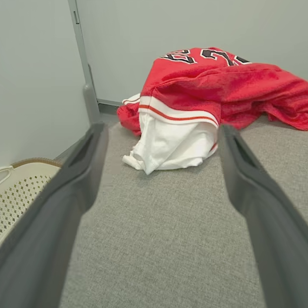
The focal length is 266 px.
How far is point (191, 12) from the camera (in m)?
0.797
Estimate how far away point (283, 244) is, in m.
0.062
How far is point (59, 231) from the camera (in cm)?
6.5
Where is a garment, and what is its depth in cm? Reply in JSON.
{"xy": [220, 93], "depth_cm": 31.0}
